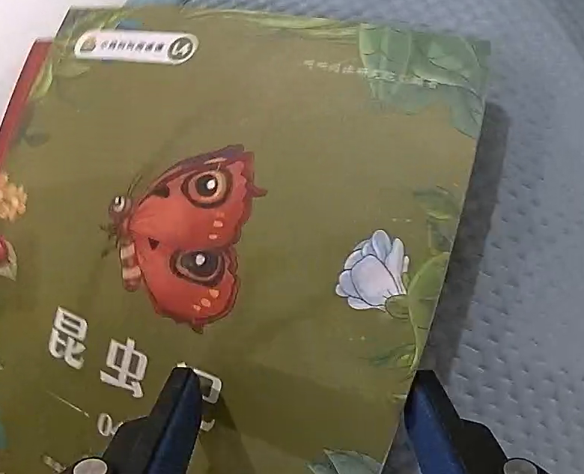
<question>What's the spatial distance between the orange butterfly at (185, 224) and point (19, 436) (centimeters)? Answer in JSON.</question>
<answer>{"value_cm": 9.3}</answer>
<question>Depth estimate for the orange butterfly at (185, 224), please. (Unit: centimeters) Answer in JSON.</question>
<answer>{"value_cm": 12.1}</answer>
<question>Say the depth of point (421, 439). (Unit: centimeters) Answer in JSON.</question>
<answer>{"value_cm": 9.1}</answer>
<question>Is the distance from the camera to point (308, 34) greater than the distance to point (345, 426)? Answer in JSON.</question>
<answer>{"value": true}</answer>
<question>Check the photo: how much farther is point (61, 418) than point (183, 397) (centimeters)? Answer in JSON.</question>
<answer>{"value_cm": 2.6}</answer>
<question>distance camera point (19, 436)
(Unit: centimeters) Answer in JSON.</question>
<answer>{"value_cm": 12.4}</answer>
